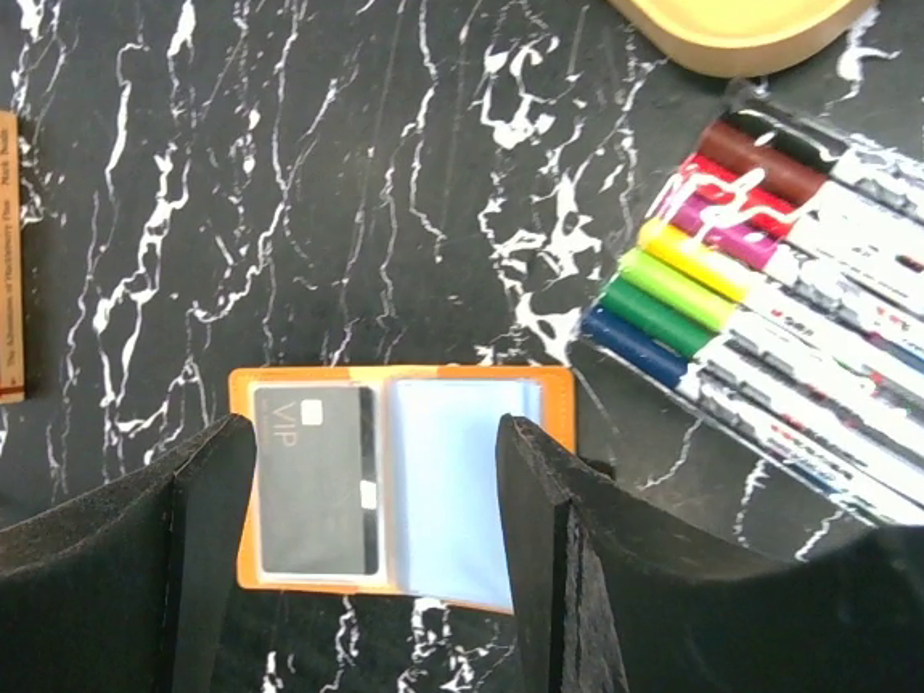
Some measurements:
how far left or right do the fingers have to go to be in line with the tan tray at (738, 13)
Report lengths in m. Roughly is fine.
right 0.13 metres
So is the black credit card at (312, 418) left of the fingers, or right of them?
left
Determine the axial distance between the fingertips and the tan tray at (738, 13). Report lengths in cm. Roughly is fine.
about 16 centimetres
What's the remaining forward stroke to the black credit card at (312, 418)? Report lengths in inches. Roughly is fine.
about 4 inches
